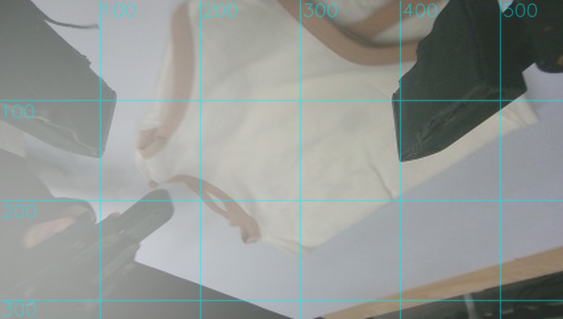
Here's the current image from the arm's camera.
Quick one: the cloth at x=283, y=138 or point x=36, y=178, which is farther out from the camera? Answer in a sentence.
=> Point x=36, y=178 sits farther back.
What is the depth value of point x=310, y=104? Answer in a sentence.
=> The depth is 208mm.
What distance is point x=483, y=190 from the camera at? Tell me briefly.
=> Somewhere near 245mm.
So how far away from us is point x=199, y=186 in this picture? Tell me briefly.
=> Depth: 299mm.
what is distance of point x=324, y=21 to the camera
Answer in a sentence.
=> I'd say 163mm.
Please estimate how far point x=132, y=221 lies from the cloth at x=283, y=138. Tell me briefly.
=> Looks like 137mm.
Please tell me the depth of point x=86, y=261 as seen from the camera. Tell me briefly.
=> Looks like 229mm.
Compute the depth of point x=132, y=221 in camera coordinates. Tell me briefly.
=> 227mm, roughly.
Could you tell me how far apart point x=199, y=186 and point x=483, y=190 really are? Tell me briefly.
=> Roughly 263mm in a straight line.
